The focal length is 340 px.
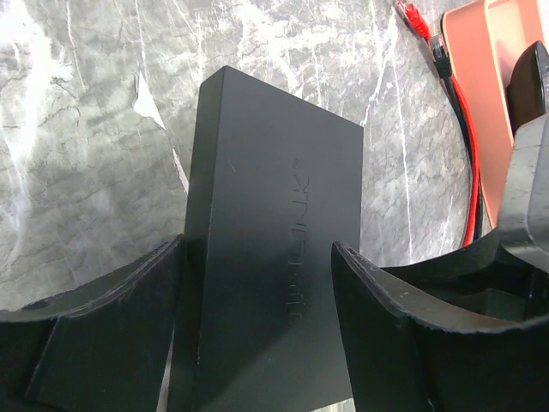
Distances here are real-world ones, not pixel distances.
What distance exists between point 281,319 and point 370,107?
179mm

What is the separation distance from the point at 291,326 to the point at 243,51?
0.483ft

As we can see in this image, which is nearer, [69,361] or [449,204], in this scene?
[69,361]

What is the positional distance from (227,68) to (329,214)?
8.7 cm

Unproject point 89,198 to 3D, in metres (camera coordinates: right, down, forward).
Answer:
(-0.074, -0.004, 0.135)

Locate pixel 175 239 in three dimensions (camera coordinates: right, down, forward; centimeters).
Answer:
(-4.1, 1.3, 14.1)

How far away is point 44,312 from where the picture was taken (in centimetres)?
7.0

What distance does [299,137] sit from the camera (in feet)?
0.550

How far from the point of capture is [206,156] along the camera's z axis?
0.144 m

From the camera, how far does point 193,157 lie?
15.4 cm

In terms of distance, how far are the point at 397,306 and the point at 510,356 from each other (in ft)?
0.117

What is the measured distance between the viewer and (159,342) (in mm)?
114

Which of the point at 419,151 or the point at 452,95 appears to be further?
the point at 452,95

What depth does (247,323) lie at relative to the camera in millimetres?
140

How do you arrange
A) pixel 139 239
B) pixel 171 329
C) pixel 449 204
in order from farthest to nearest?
pixel 449 204 > pixel 139 239 > pixel 171 329

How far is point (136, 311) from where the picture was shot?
0.312 feet

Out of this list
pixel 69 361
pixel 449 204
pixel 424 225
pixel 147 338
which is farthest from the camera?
pixel 449 204

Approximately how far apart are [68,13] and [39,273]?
103mm

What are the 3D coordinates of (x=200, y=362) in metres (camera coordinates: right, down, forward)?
(-0.027, 0.058, 0.126)

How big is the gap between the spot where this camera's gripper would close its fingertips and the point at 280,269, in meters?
0.014

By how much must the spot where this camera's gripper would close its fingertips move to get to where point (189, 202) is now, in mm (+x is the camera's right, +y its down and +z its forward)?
(-32, -20, 1)

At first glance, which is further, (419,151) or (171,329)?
(419,151)

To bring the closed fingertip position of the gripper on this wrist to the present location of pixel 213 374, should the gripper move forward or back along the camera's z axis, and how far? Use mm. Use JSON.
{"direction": "back", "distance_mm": 21}

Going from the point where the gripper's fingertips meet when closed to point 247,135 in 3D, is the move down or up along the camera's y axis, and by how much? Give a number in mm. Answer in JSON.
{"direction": "up", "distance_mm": 50}

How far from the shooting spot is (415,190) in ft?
0.948

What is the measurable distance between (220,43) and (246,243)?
109 mm

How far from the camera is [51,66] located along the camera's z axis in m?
0.129
